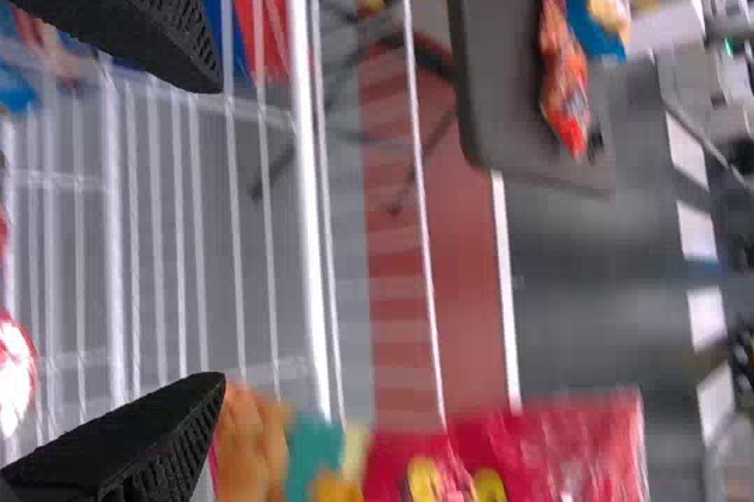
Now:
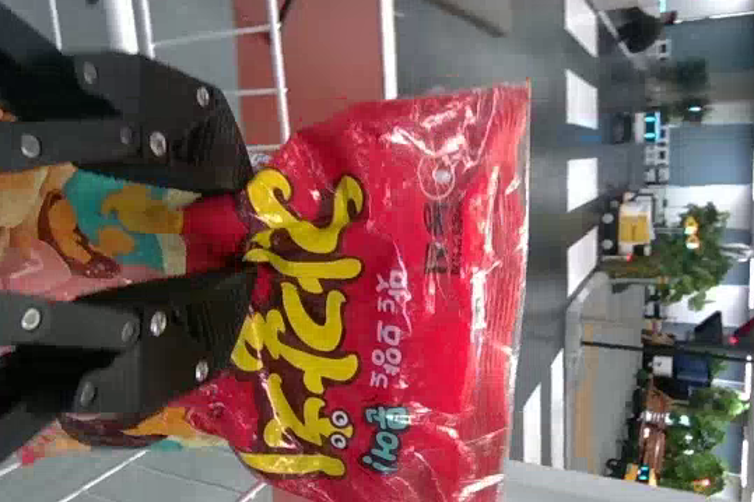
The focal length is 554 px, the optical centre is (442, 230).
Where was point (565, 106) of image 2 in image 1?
[679, 242]
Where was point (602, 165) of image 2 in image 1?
[727, 296]
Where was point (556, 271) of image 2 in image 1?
[688, 419]
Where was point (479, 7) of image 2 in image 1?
[586, 179]
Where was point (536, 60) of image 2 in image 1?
[644, 197]
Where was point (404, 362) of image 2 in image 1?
out of view
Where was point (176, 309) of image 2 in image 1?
out of view
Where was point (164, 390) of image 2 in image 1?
out of view
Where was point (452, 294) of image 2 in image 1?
out of view
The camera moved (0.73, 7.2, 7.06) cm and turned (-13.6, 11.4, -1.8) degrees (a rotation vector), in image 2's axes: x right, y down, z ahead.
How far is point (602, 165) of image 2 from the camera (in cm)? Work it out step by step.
Match in image 1: (727, 296)
Lens distortion: small
With the camera's turn undone = (727, 296) rotated by (13.6, -11.4, 1.8) degrees = (598, 170)
Shift in y = 170 - 165 = 5 px, too small to triangulate
Estimated depth ≈ 715.2 cm
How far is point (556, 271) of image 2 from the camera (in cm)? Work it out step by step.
Match in image 1: (688, 419)
Lens distortion: small
With the camera's turn undone = (688, 419) rotated by (13.6, -11.4, 1.8) degrees = (553, 279)
Shift in y = 279 - 271 = 8 px, too small to triangulate
Estimated depth ≈ 523.3 cm
